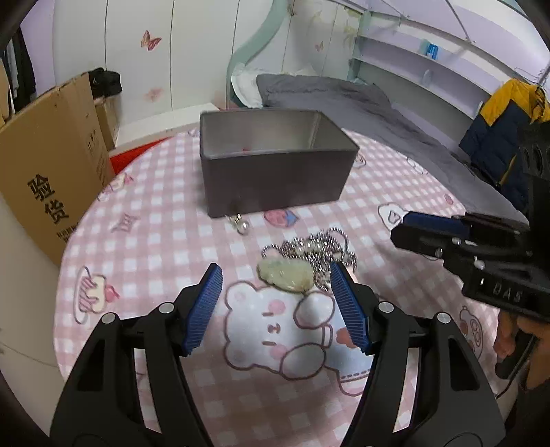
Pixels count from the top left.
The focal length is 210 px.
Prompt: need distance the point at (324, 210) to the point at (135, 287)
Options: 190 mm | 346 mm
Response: 190 mm

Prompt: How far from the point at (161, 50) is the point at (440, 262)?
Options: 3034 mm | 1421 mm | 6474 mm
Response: 1421 mm

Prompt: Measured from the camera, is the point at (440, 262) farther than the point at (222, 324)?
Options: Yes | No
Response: Yes

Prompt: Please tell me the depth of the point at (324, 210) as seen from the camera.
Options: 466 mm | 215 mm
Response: 215 mm

